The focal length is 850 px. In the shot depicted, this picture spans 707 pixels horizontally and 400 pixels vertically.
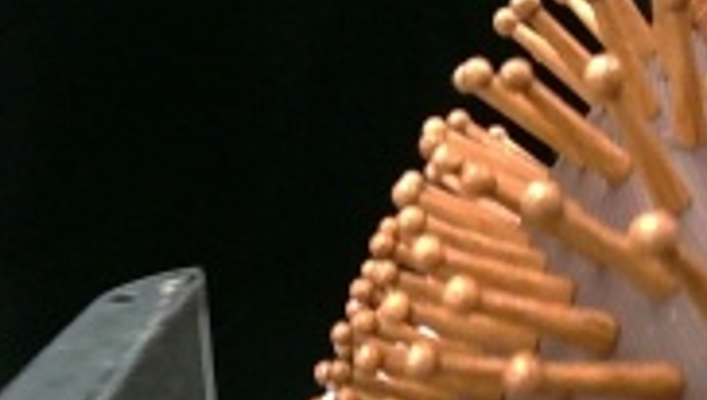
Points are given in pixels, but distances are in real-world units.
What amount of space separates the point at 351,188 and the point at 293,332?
263mm

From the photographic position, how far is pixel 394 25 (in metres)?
1.45

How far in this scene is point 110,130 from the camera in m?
1.26

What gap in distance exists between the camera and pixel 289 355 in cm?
142.7

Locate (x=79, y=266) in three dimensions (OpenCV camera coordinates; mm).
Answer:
(-395, 99, 1259)

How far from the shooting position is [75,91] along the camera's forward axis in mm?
1227

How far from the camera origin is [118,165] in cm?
126.8

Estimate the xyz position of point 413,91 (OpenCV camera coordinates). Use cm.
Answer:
(10.7, -18.6, 147.9)

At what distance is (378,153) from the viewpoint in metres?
1.47

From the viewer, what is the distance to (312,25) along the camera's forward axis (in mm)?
1391

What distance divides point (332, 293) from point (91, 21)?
56.9cm

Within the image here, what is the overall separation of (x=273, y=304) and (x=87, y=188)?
0.35 meters

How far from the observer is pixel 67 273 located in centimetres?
125.3

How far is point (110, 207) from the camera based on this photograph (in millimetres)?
1269

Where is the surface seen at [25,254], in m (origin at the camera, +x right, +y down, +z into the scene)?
(-0.459, 0.079, 1.224)
